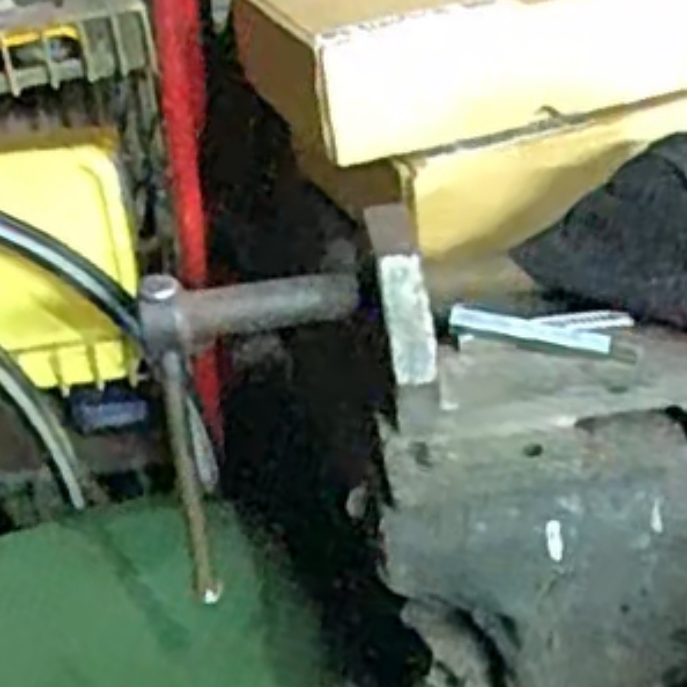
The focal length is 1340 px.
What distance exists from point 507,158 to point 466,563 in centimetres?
26.8

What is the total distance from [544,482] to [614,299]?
10.7 cm

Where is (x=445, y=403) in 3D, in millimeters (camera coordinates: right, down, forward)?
(52, 30, 694)

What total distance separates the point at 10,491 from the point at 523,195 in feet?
2.357

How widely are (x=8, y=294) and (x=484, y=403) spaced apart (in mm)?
539

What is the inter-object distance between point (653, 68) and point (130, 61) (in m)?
0.380

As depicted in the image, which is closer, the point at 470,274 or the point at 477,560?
the point at 477,560

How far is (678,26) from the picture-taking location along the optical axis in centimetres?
82.6

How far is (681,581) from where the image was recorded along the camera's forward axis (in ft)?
2.269

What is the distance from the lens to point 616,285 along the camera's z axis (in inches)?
28.17

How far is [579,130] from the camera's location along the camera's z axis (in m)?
0.825

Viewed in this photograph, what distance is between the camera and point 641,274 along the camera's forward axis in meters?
0.707

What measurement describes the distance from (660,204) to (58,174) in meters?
0.526

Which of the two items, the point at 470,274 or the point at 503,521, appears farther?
the point at 470,274

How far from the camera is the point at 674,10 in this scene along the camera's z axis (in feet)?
2.701

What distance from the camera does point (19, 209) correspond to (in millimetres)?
1065

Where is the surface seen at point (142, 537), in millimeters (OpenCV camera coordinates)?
(-157, 149, 1063)

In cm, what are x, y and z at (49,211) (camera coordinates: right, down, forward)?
(-23.8, -10.6, 107.4)

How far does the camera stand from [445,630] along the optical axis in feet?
2.413

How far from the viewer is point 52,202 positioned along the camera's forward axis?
106.9 cm
